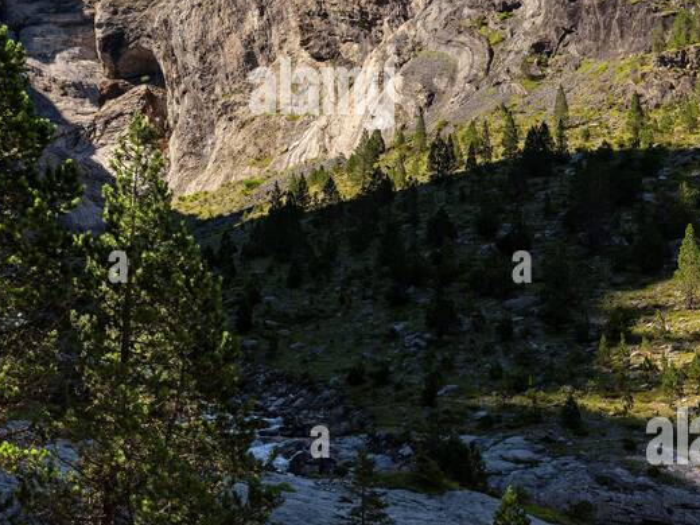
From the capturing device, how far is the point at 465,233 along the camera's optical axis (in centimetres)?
7440

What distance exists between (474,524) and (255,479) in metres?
9.89

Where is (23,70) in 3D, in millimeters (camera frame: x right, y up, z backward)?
(-7636, 4480, -22881)

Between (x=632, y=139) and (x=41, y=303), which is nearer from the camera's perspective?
(x=41, y=303)

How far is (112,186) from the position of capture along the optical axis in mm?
27132

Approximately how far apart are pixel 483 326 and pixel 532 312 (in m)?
3.16

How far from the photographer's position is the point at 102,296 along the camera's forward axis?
83.8 ft

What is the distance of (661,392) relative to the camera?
51.1 m

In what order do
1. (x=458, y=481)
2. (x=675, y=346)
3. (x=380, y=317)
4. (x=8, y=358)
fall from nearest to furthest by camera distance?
(x=8, y=358), (x=458, y=481), (x=675, y=346), (x=380, y=317)

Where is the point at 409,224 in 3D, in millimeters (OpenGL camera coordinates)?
(4606, 3067, -77969)

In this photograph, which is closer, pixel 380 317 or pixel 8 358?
pixel 8 358

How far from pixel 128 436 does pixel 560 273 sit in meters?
42.6

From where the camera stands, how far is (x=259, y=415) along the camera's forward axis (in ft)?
185

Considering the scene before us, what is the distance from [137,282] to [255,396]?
34.3 meters

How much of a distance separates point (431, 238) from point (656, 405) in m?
25.8

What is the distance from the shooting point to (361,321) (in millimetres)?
66324

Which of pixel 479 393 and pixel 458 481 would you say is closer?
pixel 458 481

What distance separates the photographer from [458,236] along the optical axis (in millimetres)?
74215

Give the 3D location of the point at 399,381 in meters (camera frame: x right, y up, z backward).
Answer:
(2.74, -6.62, -57.86)

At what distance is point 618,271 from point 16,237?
4923cm

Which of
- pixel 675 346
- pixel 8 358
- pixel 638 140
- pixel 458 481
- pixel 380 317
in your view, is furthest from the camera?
pixel 638 140

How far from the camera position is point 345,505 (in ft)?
112

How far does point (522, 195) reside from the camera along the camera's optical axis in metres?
77.0
